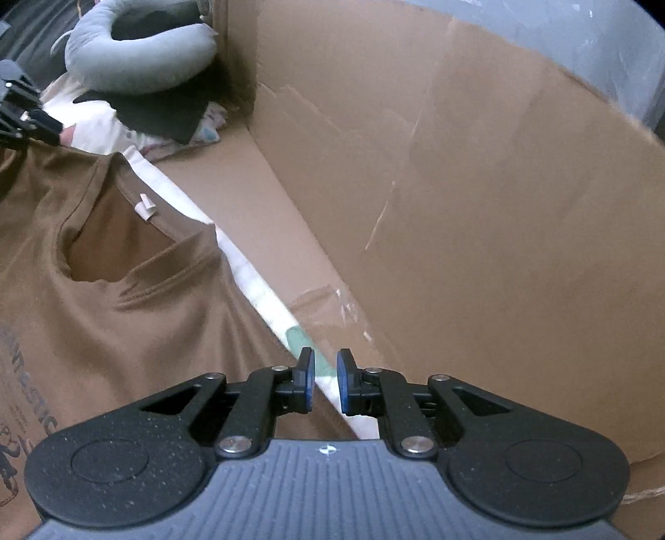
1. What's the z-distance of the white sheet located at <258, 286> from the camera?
8.9 inches or so.
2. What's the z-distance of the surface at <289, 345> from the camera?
7.9 inches or so.
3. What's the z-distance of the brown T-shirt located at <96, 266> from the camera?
8.1 inches or so.
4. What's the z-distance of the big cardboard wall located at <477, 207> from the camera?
5.2 inches or so.
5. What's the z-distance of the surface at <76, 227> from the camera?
8.6 inches or so.
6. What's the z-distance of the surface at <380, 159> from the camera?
7.3 inches or so.
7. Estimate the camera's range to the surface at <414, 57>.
The surface at <414, 57> sits about 5.2 inches away.
